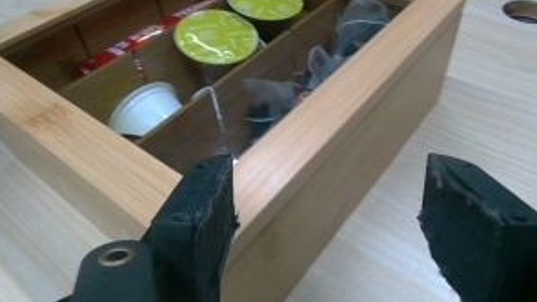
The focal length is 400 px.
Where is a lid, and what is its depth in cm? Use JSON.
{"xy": [215, 37], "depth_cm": 25.4}
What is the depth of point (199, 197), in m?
0.08
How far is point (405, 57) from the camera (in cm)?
20.1
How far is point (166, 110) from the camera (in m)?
0.24
